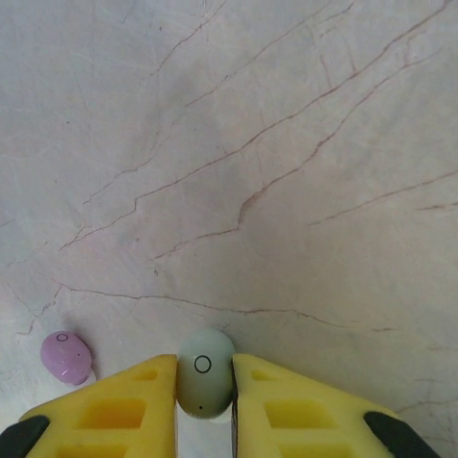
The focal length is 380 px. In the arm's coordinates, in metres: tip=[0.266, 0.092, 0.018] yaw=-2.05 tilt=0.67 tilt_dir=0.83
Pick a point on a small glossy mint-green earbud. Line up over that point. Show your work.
Small glossy mint-green earbud: at (204, 379)
Spot straight below the gripper: (205, 374)
Error right in the picture ≈ 0.005 m
Error up in the picture ≈ 0.005 m
Picture right, in the arm's axes = (cos(yaw), sin(yaw)) = (cos(-2.05), sin(-2.05)) = (-0.461, -0.887)
Picture up, in the arm's axes = (-sin(yaw), cos(yaw)) = (0.887, -0.461)
Move = error right × picture right + error up × picture up = 0.005 × (-0.461, -0.887) + 0.005 × (0.887, -0.461) = (0.002, -0.007) m
New position = tip + move = (0.266, 0.092) + (0.002, -0.007) = (0.268, 0.085) m
Distance to move = √(0.002² + (-0.007)²) = 0.007 m
Already lined up (within 0.02 m)? 0.007 < 0.02, so yes
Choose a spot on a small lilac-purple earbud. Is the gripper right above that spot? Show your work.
Small lilac-purple earbud: at (66, 356)
Spot straight below the gripper: (205, 374)
Error right in the picture ≈ -0.066 m
Error up in the picture ≈ -0.024 m, ignoring height (the point only appears above the landing spot because of the viewpoint)
Picture right, in the arm's axes = (cos(yaw), sin(yaw)) = (cos(-2.05), sin(-2.05)) = (-0.461, -0.887)
Picture up, in the arm's axes = (-sin(yaw), cos(yaw)) = (0.887, -0.461)
Move = error right × picture right + error up × picture up = -0.066 × (-0.461, -0.887) + (-0.024) × (0.887, -0.461) = (0.009, 0.070) m
New position = tip + move = (0.266, 0.092) + (0.009, 0.070) = (0.275, 0.162) m
Distance to move = √(0.009² + 0.070²) = 0.071 m
Lined up (within 0.02 m)? 0.071 ≥ 0.02, so no
